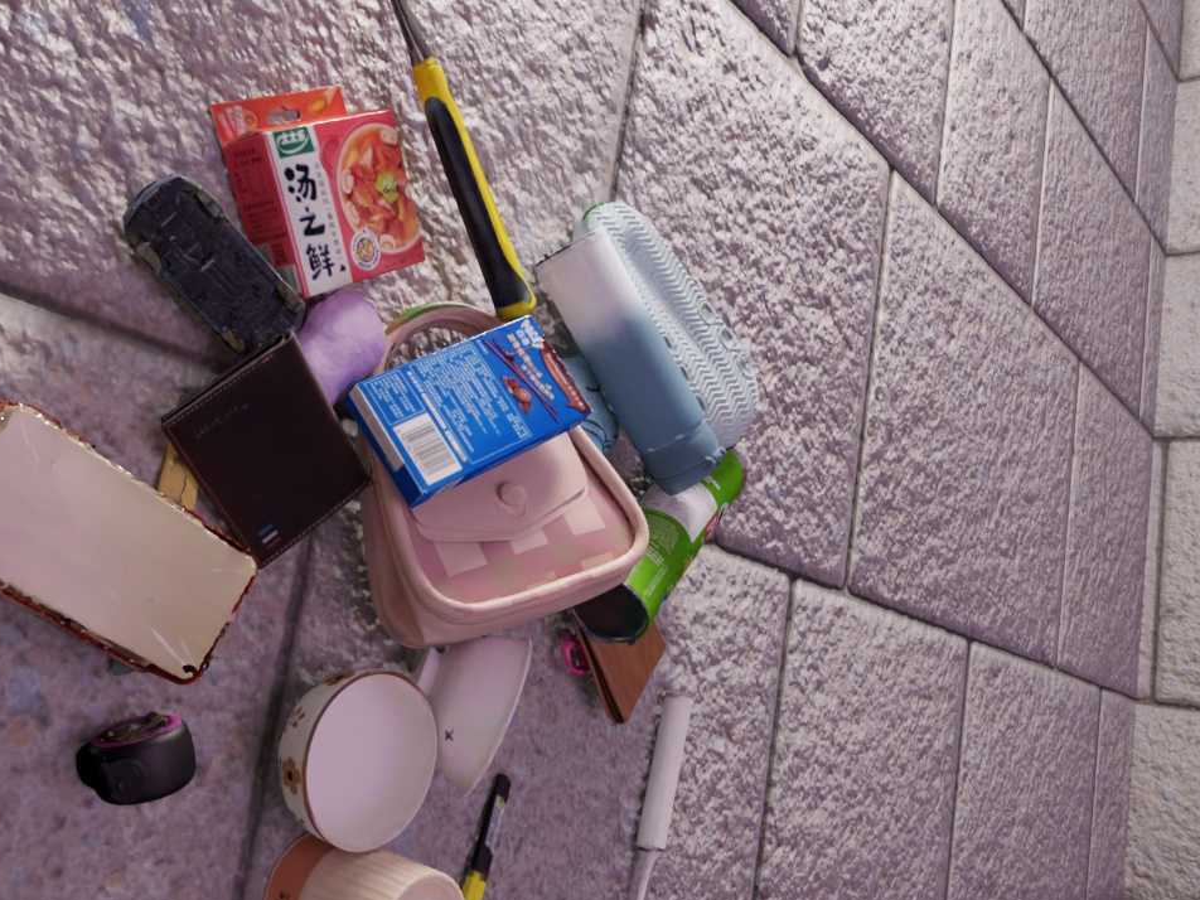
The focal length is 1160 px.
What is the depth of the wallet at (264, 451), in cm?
70.8
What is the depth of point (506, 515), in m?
0.764
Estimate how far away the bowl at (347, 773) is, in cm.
74.7
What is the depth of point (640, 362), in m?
0.890
